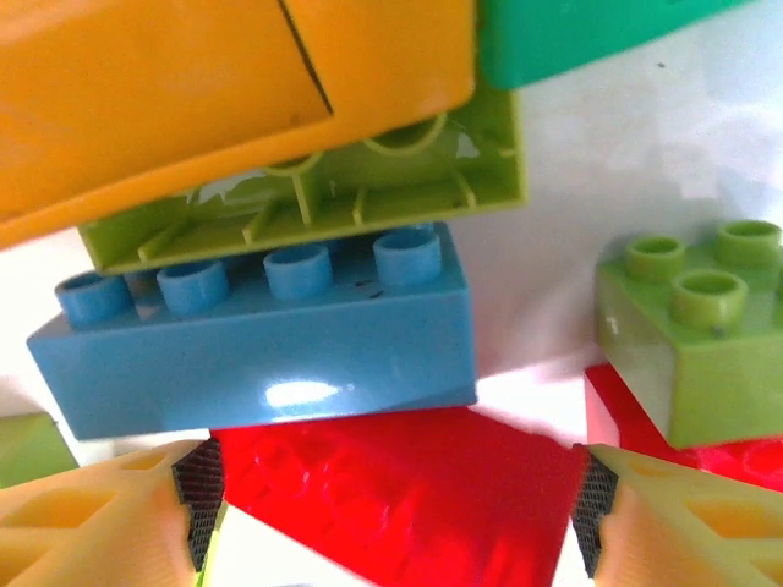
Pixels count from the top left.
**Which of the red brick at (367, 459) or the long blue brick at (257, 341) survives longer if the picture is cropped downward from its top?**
the red brick

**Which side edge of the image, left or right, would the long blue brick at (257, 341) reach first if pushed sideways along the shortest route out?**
left

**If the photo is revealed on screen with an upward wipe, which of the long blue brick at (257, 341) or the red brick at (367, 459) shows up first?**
the red brick

